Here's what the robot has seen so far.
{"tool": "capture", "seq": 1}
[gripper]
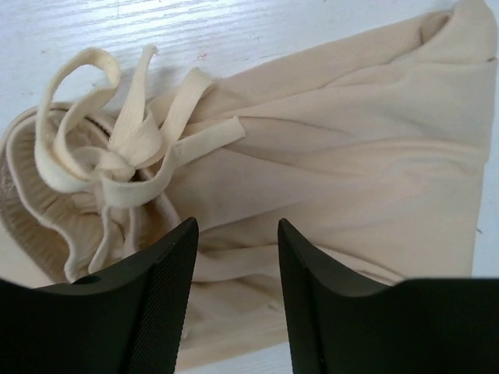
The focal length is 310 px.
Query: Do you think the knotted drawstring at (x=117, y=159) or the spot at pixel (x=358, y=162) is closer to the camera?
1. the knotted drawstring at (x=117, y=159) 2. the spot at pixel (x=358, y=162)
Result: 1
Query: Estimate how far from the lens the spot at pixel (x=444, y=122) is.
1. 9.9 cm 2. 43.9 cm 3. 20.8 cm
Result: 3
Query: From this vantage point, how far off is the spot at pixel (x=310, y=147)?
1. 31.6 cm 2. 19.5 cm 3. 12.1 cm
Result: 2
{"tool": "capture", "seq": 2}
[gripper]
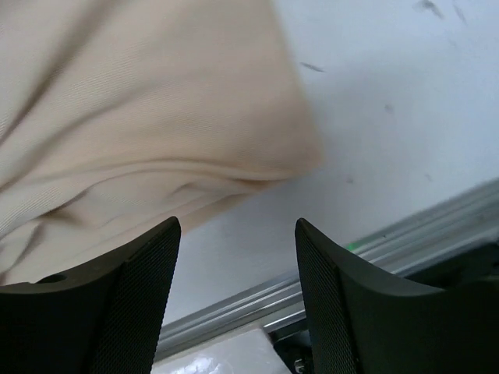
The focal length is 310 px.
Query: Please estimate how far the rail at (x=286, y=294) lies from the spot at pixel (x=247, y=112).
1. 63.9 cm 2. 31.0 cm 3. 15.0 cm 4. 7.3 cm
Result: 3
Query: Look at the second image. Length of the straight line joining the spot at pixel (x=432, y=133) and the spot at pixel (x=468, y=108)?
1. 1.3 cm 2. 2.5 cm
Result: 2
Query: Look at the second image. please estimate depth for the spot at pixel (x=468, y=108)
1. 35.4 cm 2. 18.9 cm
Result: 2
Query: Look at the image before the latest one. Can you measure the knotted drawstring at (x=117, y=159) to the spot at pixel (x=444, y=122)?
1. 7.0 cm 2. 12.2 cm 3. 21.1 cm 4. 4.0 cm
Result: 3
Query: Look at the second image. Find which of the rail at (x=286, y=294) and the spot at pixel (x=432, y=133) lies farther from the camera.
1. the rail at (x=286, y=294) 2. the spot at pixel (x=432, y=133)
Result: 1
